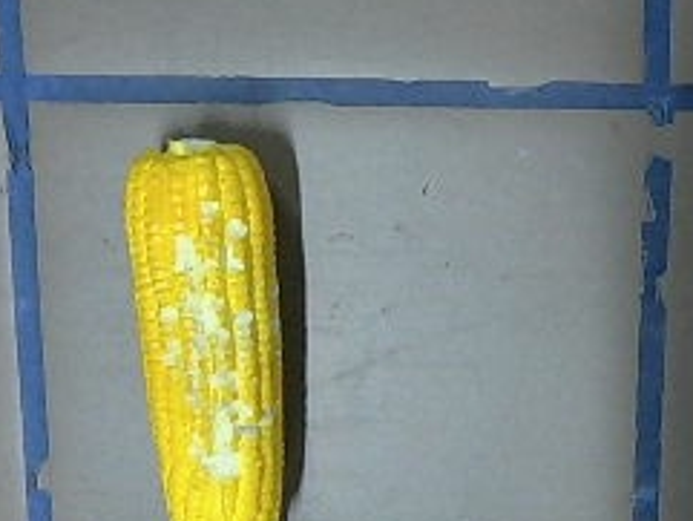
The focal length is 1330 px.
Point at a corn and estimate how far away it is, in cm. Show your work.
Position in the image: (199, 208)
Edges: (149, 385), (280, 373)
Apparent size = √((280 - 149)² + (385 - 373)²) = 132 px
True size ≈ 4.6 cm
Distance = focal length × true size / apparent size = 1330 × 4.6 / 132 = 46.3 cm
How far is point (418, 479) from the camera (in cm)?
52.1
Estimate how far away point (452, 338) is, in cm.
50.8
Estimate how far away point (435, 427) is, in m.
0.516
